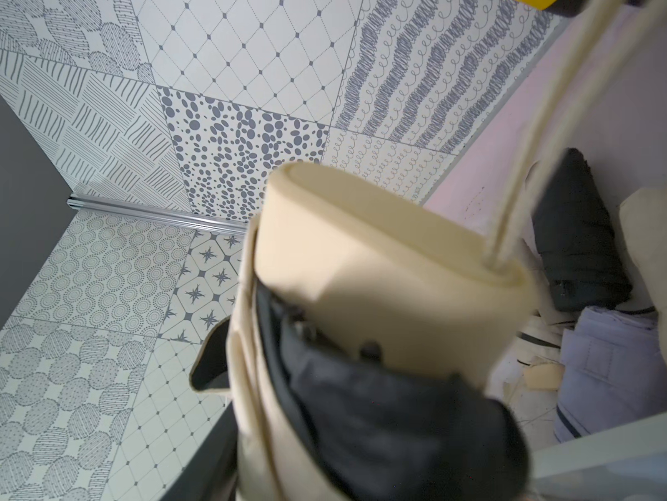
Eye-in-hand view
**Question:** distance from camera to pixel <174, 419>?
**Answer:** 60.9 cm from the camera.

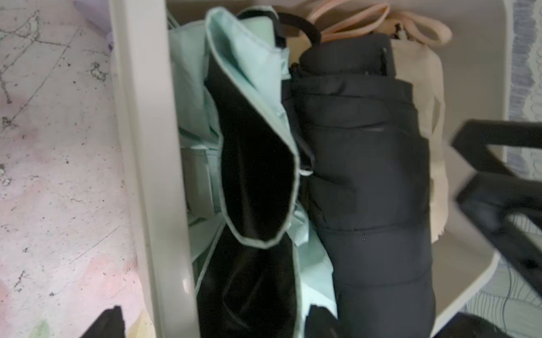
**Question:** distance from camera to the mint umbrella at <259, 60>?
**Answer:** 9.2 cm from the camera.

